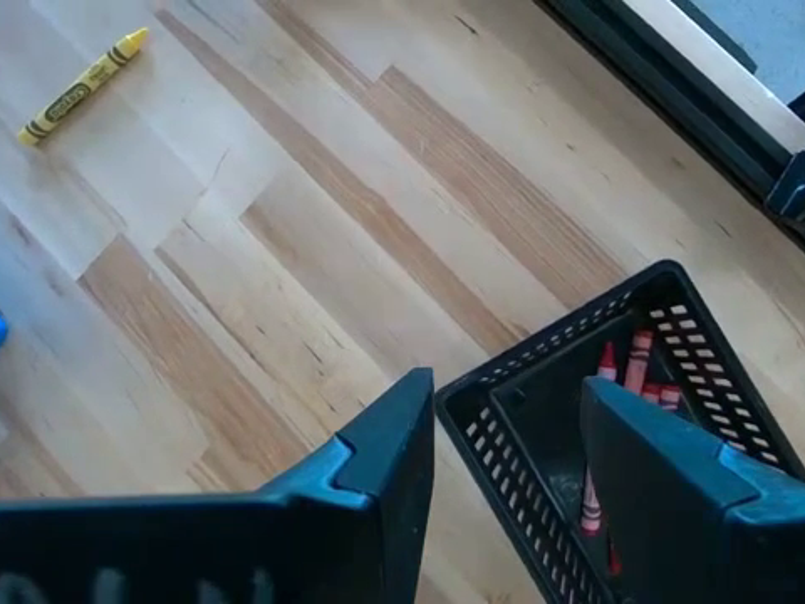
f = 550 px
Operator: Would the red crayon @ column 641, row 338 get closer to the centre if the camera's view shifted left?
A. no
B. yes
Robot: A
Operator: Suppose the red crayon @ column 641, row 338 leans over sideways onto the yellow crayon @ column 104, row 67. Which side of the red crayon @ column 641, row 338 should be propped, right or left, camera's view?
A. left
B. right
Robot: A
